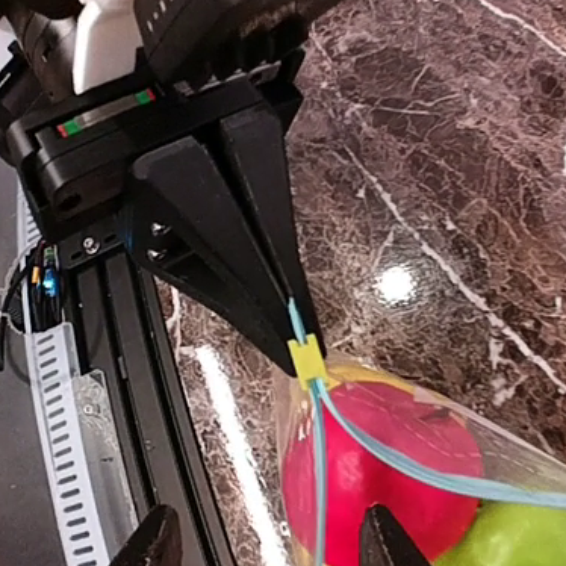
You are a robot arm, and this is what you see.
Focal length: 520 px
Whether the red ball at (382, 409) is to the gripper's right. Yes
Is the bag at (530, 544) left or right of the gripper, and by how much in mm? For the bag at (530, 544): 98 mm to the right.
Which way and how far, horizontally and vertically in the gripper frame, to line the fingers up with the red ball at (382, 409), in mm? To center the red ball at (382, 409) on the tool axis, the gripper moves 41 mm to the right and 41 mm down.
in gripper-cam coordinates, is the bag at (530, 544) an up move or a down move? Down, in its own frame.
